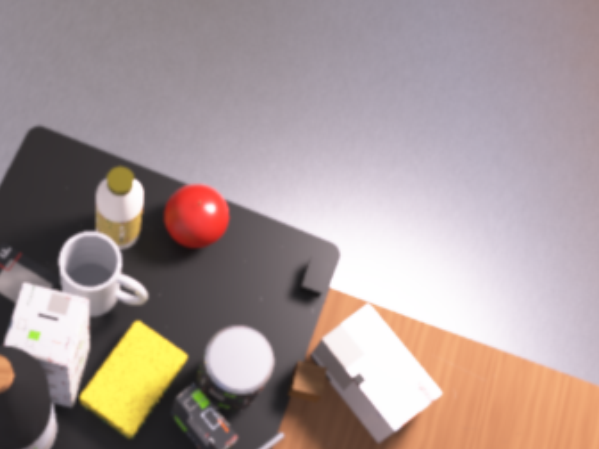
**Does the block at (314, 277) fall at a range of less than 2.2 m from the camera? (yes/no)**
Yes.

**Is the box at (52, 337) nearer than 2.4 m to the camera or not? (yes/no)**
Yes.

**How much distance separates the camera from the mug at (93, 269)? Tell me briefly.**
The depth is 1.28 m.

**Find how much deeper pixel (336, 378) is than pixel (16, 341) in this image. Tell me briefly.**
Estimated 0.22 m.

